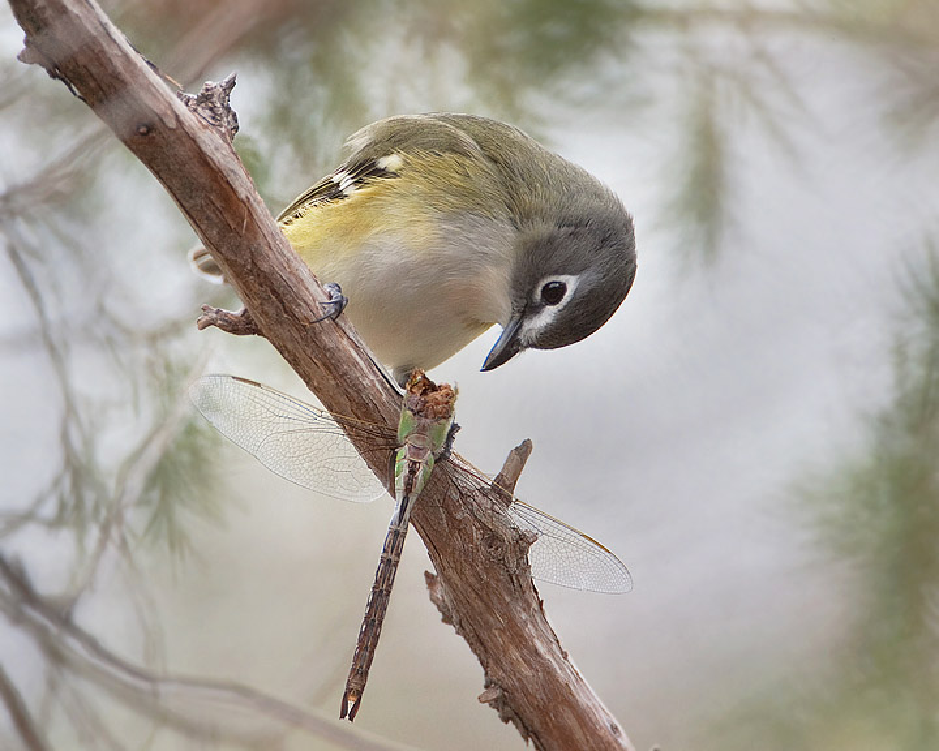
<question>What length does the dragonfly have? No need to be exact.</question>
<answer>94 mm.</answer>
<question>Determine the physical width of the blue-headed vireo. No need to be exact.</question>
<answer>54 mm.</answer>
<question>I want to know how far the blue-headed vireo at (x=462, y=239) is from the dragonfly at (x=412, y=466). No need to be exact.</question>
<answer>66 mm.</answer>
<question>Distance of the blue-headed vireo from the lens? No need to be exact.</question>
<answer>306 mm.</answer>
